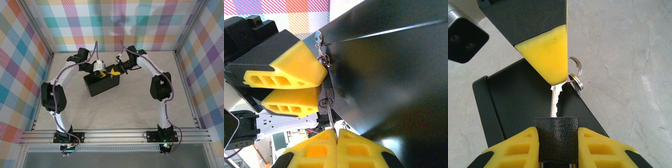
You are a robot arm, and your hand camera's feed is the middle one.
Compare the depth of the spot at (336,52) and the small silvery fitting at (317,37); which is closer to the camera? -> the spot at (336,52)
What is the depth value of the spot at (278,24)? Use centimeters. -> 56.8 cm
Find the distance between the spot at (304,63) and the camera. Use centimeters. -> 10.7 cm
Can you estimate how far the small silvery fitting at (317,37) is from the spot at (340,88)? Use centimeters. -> 5.2 cm
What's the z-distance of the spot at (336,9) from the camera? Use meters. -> 0.502 m
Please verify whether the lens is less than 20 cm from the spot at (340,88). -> yes
